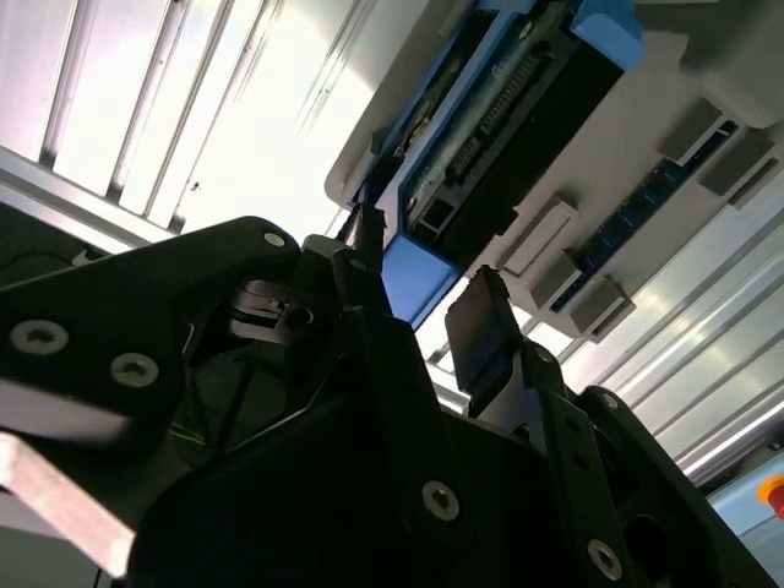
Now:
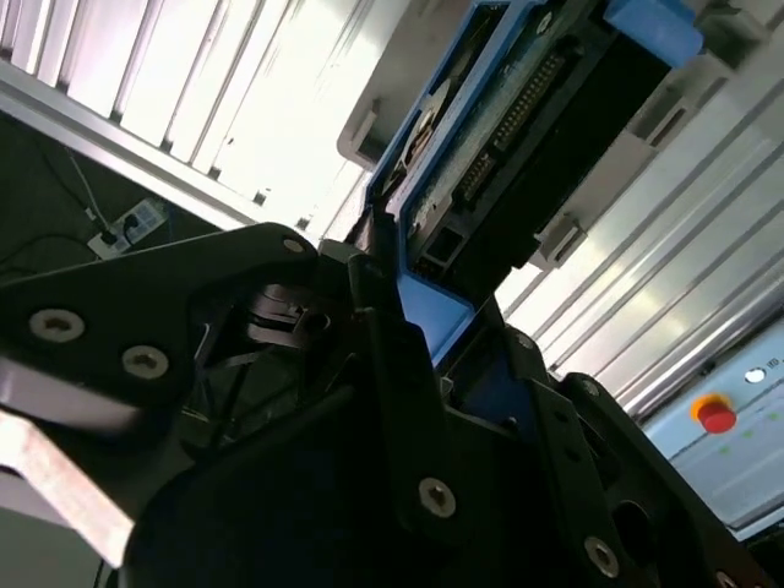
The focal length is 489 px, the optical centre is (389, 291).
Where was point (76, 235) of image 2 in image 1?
[60, 253]
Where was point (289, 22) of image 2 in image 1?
[263, 36]
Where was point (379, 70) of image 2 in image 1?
[381, 96]
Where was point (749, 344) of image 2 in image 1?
out of view
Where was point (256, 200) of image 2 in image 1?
hidden
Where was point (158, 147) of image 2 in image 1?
[104, 197]
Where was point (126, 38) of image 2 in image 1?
[51, 60]
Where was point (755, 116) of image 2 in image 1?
out of view
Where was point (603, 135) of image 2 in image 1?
moved
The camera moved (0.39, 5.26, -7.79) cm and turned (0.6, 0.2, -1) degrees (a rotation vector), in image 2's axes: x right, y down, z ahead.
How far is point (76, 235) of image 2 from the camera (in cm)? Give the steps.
Same point in image 1: (60, 253)
Lens distortion: small
Corrected for the turn = (60, 253) rotated by (-0.6, -0.2, 1) degrees = (58, 252)
Disparity in x = 58 - 76 = -18 px
Pixels from centre = 58 - 389 = -331 px
Depth = (focal length * move right - pixels from centre * move ahead) / disparity = (489 * 0.39 - (-331) * (-7.79)) / (-18) = (190.71 - 2578.49) / (-18) = -2387.78 / (-18) = 132.7 cm
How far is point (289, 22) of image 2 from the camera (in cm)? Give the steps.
Same point in image 1: (263, 36)
Lens distortion: small
Corrected for the turn = (263, 36) rotated by (-0.6, -0.2, 1) degrees = (266, 40)
Disparity in x = 266 - 289 = -23 px
Pixels from centre = 266 - 389 = -123 px
Depth = (focal length * move right - pixels from centre * move ahead) / disparity = (489 * 0.39 - (-123) * (-7.79)) / (-23) = (190.71 - 958.17) / (-23) = -767.46 / (-23) = 33.4 cm
